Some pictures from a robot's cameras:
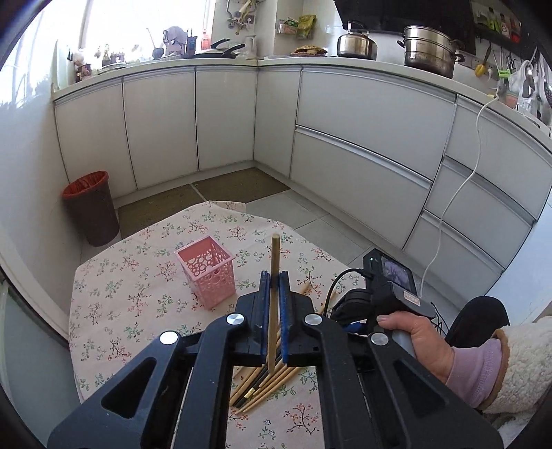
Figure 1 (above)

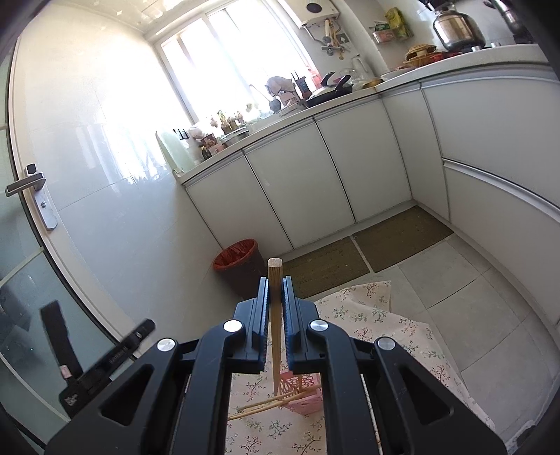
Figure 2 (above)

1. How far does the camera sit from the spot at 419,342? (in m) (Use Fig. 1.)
Approx. 0.148 metres
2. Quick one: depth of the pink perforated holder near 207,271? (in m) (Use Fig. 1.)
Approx. 0.303 metres
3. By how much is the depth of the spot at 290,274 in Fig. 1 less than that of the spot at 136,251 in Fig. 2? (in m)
0.232 metres
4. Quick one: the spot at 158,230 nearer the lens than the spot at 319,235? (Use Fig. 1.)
Yes
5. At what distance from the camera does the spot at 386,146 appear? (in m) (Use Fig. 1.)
Approx. 0.692 metres
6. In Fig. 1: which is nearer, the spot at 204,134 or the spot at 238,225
The spot at 238,225
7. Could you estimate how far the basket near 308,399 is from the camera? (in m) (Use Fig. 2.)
Approx. 0.274 metres
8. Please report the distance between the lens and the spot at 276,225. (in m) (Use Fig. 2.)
Approx. 1.240 metres
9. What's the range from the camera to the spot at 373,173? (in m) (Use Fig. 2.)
Approx. 1.080 metres
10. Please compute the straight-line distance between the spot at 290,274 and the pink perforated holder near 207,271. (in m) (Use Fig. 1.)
Approx. 0.196 metres
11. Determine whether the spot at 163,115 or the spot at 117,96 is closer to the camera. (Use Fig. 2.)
The spot at 117,96
